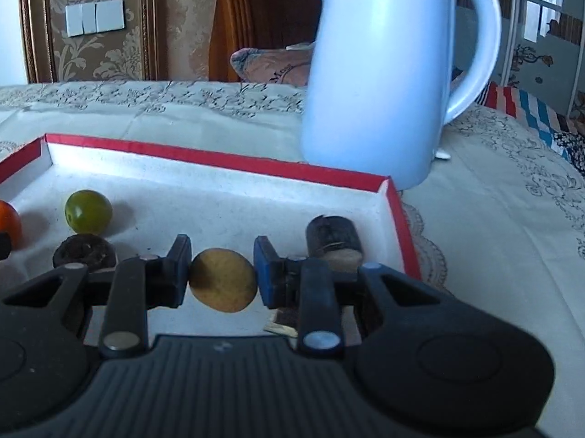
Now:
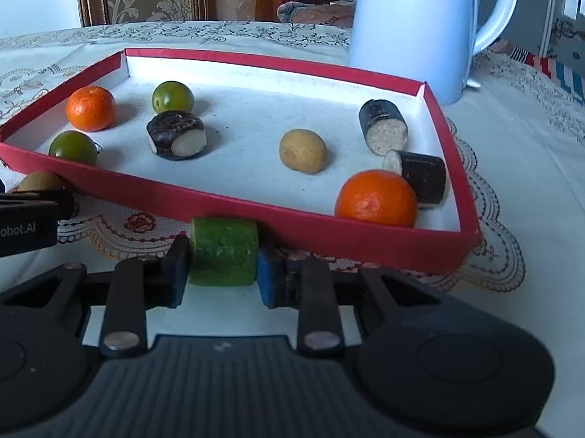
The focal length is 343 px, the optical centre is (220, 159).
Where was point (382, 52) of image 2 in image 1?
[338, 133]
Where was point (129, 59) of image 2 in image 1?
[50, 146]
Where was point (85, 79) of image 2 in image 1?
[1, 173]
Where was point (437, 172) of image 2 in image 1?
hidden
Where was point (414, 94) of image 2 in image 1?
[375, 190]
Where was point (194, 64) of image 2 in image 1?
[118, 156]
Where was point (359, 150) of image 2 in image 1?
hidden
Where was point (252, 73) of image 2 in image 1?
[183, 169]
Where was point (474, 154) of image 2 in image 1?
[443, 259]
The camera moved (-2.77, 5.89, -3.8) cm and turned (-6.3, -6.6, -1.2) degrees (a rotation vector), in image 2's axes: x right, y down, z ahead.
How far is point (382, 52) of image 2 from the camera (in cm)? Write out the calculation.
Match in image 1: (338, 133)
Lens distortion: too large to triangulate
Depth ≈ 31.9 cm
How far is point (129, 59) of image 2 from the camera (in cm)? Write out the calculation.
Match in image 1: (50, 146)
Lens distortion: too large to triangulate
Depth ≈ 35.3 cm
